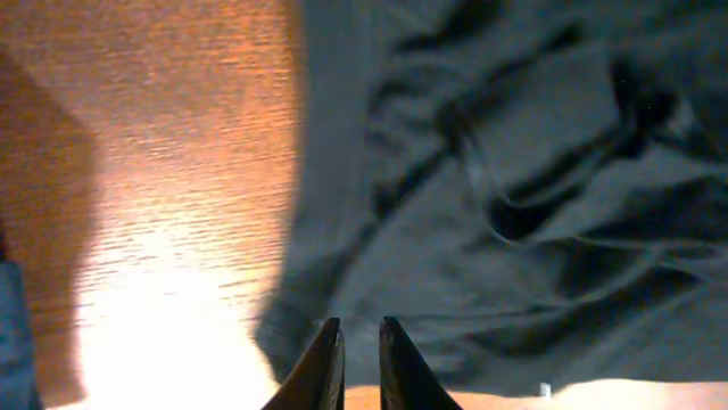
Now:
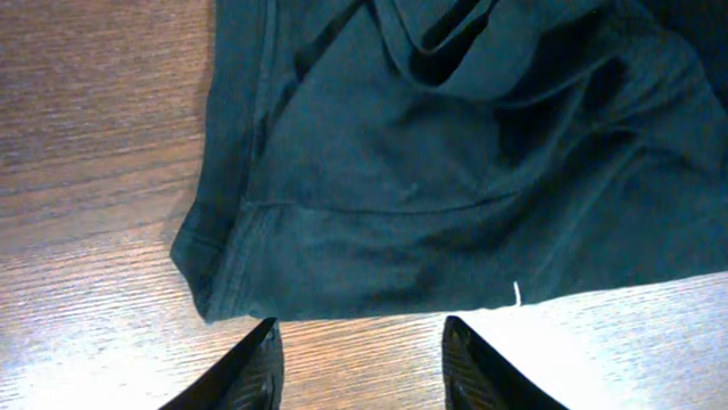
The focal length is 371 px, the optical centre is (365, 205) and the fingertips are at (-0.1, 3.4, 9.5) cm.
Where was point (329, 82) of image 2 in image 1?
[408, 223]
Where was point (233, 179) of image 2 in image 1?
[315, 290]
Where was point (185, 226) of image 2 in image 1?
[269, 321]
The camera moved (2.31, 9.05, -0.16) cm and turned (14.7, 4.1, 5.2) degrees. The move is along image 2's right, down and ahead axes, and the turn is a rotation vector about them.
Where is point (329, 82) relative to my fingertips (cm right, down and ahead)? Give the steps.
Match in image 1: (408, 223)
Lens distortion: small
Without the rotation = (408, 223) rotated by (-14.7, -4.1, -5.2) degrees = (388, 318)
Shift in y = 318 - 82 = 236 px
Pixels from centre = 318 - 205 = 113 px
Depth = (focal length * move down - pixels from centre * move ahead) / shift = (371 * 9.05 - 113 * (-0.16)) / 236 = (3357.55 - (-18.08)) / 236 = 3375.63 / 236 = 14.3 cm
Right of the camera = (x - centre x) * depth / focal length = (329 - 365) * 14.3 / 371 = -1.4 cm
Down from the camera = (y - centre y) * depth / focal length = (82 - 205) * 14.3 / 371 = -4.7 cm
From the fingertips = (right, down, depth) - fingertips = (-1.4, -4.7, 14.3) - (-0.1, 3.4, 9.5) = (-1.3, -8.1, 4.8) cm
Is that point where the fingertips would close? no
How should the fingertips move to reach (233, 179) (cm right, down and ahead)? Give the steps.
Match in image 1: (315, 290)
Lens distortion: small
Without the rotation = (315, 290) rotated by (-14.7, -4.1, -5.2) degrees = (295, 407)
Shift in y = 407 - 179 = 228 px
Pixels from centre = 407 - 205 = 202 px
Depth = (focal length * move down - pixels from centre * move ahead) / shift = (371 * 9.05 - 202 * (-0.16)) / 228 = (3357.55 - (-32.32)) / 228 = 3389.87 / 228 = 14.9 cm
Right of the camera = (x - centre x) * depth / focal length = (233 - 365) * 14.9 / 371 = -5.3 cm
Down from the camera = (y - centre y) * depth / focal length = (179 - 205) * 14.9 / 371 = -1.0 cm
From the fingertips = (right, down, depth) - fingertips = (-5.3, -1.0, 14.9) - (-0.1, 3.4, 9.5) = (-5.2, -4.4, 5.4) cm
Is that point where the fingertips would close? no
